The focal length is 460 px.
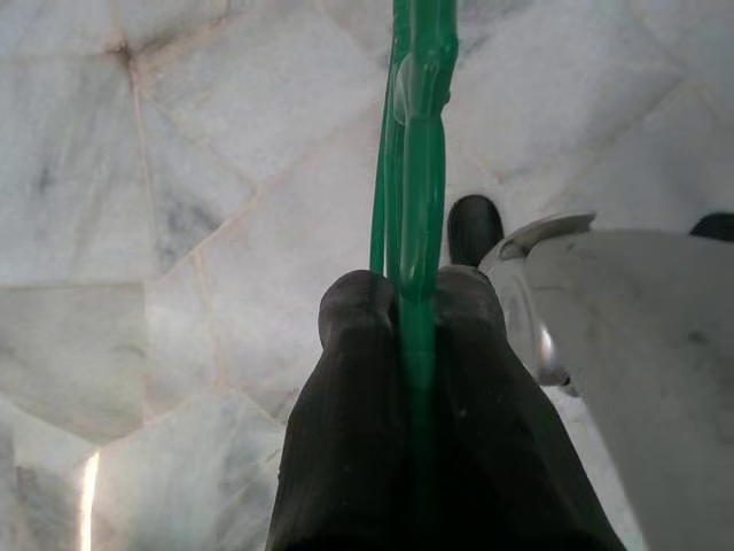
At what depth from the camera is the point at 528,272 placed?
27.7 centimetres

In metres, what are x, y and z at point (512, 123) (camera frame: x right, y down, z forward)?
(0.178, -0.197, 0.572)

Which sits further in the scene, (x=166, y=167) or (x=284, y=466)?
(x=166, y=167)

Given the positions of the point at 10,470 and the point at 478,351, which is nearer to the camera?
the point at 478,351

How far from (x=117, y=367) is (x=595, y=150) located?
0.73m

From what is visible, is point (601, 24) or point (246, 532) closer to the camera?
point (601, 24)

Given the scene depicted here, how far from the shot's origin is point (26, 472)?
28.83 inches

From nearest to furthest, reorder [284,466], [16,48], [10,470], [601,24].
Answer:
[284,466], [601,24], [16,48], [10,470]

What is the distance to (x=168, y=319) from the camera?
66.0cm

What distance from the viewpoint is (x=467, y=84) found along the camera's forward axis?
0.57 metres

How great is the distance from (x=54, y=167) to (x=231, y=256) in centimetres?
28.4

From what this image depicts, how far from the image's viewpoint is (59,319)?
67.8cm

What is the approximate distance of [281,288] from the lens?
638mm

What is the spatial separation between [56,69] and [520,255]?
0.68 meters

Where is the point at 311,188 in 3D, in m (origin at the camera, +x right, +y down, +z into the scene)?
(-0.077, -0.122, 0.612)

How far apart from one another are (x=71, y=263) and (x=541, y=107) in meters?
0.68

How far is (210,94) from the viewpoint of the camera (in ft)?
1.98

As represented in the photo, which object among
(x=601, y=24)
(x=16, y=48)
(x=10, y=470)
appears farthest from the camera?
(x=10, y=470)

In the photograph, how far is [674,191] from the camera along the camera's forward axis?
0.57m

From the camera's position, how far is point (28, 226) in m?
0.66

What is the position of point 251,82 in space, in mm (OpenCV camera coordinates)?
(-154, -260, 596)

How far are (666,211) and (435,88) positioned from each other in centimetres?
62.6

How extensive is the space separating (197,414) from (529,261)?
1.876 feet
